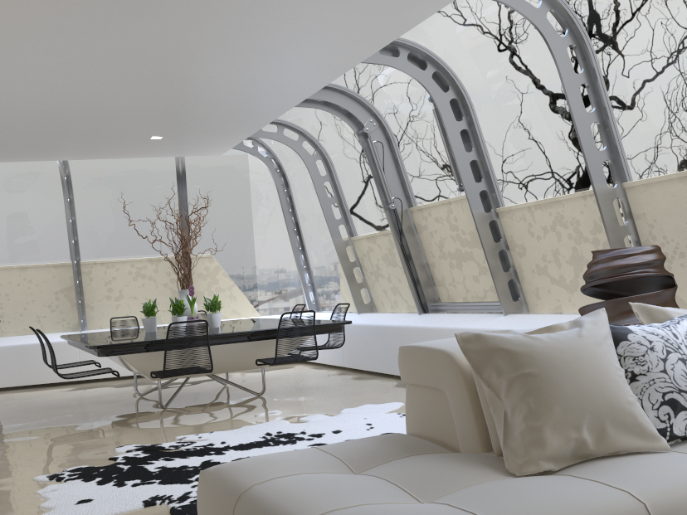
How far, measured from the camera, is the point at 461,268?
7.70 meters

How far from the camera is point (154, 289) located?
10.9 m

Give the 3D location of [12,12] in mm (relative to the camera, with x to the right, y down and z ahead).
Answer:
(-1996, -1474, 4515)

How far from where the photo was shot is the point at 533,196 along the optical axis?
6.49 m

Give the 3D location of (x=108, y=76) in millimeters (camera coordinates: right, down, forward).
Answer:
(-1862, -1431, 5905)

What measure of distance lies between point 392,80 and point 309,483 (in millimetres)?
5623

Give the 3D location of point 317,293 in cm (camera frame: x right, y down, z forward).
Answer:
(-41, 57, 1144)

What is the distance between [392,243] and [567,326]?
6.10 meters

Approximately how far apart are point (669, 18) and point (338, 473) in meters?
3.87

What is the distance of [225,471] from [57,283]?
873cm

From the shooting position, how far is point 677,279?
5357mm

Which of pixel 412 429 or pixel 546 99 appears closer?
pixel 412 429

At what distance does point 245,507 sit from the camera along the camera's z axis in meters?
2.34

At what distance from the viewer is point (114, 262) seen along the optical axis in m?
10.7

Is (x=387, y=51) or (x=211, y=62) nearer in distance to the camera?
(x=211, y=62)

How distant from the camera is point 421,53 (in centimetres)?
666

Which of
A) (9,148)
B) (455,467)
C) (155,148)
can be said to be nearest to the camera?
(455,467)

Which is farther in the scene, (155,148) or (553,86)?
(155,148)

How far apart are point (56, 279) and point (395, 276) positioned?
4.99 m

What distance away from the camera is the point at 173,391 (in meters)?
8.74

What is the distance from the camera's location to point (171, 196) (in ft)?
35.2

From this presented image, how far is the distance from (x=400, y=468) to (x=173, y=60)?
410 cm

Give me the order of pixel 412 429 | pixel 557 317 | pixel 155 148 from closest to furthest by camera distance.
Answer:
pixel 412 429, pixel 557 317, pixel 155 148
